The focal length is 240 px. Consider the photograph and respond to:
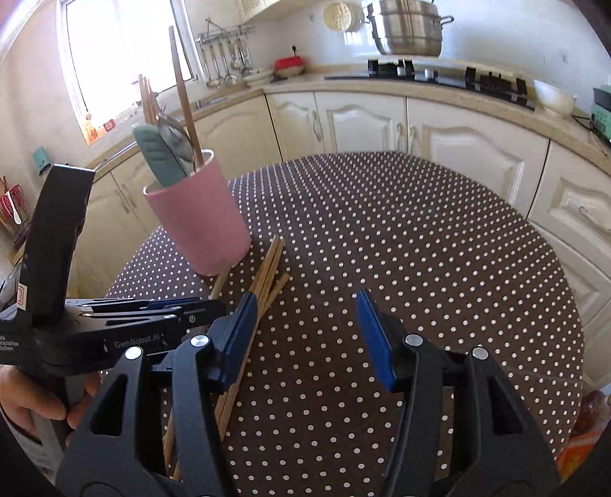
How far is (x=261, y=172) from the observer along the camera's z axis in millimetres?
400

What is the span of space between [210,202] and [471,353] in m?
0.211

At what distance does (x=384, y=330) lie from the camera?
0.285ft

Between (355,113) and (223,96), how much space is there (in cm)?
116.1

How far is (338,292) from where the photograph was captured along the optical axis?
196mm

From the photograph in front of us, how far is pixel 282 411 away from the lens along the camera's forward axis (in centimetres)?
12.8

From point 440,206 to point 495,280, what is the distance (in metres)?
0.117

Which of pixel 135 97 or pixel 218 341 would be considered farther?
pixel 135 97

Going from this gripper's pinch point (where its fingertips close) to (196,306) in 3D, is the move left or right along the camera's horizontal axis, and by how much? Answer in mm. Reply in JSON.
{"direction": "left", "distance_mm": 74}

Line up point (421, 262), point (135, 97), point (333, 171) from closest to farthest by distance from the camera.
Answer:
point (421, 262)
point (333, 171)
point (135, 97)

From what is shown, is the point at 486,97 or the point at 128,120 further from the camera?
the point at 128,120

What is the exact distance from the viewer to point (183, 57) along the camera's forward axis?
3.761ft

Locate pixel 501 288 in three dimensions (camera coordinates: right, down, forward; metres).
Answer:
(0.176, 0.048, 0.156)

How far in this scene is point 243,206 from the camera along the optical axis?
329mm

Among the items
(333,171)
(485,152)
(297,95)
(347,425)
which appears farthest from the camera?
(297,95)

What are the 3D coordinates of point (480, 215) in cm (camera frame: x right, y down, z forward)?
(20.9, -2.5, 22.7)

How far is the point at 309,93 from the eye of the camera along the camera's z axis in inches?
32.44

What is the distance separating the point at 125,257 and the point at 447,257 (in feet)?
4.358

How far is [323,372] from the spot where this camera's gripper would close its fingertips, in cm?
6.3

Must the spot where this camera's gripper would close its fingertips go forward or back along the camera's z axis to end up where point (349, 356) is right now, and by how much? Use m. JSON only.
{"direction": "forward", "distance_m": 0.023}

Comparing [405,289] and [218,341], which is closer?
[218,341]

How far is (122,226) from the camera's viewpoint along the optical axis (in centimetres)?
89.1

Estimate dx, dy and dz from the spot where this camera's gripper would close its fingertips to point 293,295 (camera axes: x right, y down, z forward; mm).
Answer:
(-13, 15, 72)

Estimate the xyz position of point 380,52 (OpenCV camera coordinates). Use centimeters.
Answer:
(28.4, -69.9, 66.9)

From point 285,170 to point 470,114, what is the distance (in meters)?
0.464

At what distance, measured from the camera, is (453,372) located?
0.198 ft

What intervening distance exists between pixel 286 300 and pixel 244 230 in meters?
0.089
